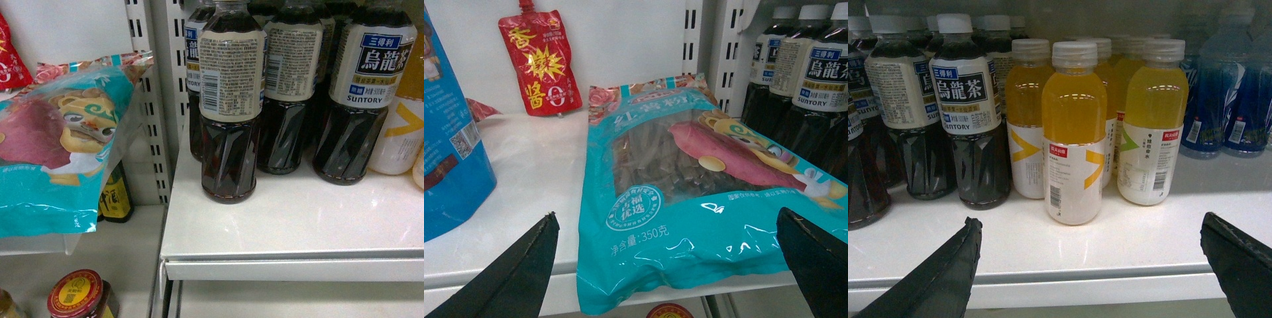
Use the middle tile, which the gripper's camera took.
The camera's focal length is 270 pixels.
the red pouch at (540, 63) left/right of gripper = Left.
Euclidean distance to the blue bag at (450, 152) from fingertips = 197 mm.
jaw tips to the red pouch at (540, 63) forward along the tool axis = 360 mm.
